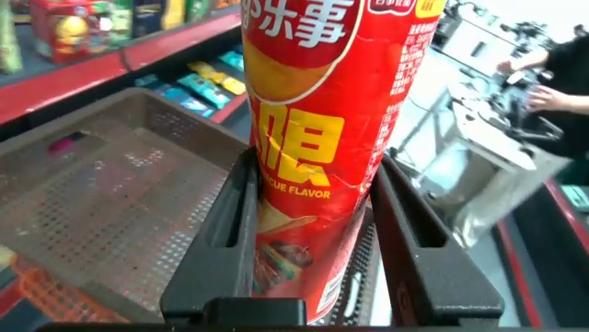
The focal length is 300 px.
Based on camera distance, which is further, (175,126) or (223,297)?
(175,126)

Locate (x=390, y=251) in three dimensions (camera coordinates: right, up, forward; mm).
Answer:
(30, -26, 92)

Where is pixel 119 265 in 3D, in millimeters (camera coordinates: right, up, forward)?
(-241, -137, 421)

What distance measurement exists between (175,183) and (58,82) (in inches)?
9.11

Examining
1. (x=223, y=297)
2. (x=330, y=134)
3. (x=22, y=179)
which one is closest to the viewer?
(x=223, y=297)

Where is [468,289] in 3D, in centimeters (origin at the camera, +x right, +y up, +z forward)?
(4.0, -2.8, 6.8)

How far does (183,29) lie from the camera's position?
26.37 inches

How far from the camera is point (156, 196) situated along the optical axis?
0.519m

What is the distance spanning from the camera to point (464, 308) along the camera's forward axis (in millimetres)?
65

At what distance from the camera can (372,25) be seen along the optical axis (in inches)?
2.61

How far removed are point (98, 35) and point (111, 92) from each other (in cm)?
10.4

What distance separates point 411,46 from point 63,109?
553mm

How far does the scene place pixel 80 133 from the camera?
483 millimetres

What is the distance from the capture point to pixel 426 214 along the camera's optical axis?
90mm

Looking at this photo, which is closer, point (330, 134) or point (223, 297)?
point (223, 297)

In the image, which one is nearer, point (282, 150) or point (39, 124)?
point (282, 150)

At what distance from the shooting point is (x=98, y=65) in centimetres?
50.2

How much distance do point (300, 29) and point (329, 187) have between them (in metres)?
0.047

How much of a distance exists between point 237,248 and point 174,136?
0.575 m

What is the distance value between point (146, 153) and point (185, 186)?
105mm

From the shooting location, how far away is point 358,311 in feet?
1.452

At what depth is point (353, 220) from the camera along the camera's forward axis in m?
0.111

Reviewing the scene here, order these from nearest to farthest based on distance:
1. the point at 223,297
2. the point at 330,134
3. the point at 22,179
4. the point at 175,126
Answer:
the point at 223,297 → the point at 330,134 → the point at 22,179 → the point at 175,126
